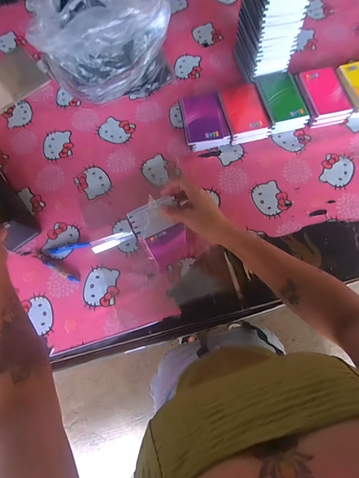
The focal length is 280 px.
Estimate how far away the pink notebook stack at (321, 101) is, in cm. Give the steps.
Endpoints: (317, 69), (334, 124)
Physical span ≈ 13.9 cm
Apparent span = √((334 - 317)² + (124 - 69)²) = 58 px
Distance = focal length · physical span / apparent span = 280 · 13.9 / 58 = 67.1 cm
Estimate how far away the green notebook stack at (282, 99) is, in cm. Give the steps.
Endpoints: (274, 73), (292, 130)
Physical span ≈ 14.5 cm
Apparent span = √((292 - 274)² + (130 - 73)²) = 60 px
Distance = focal length · physical span / apparent span = 280 · 14.5 / 60 = 67.7 cm
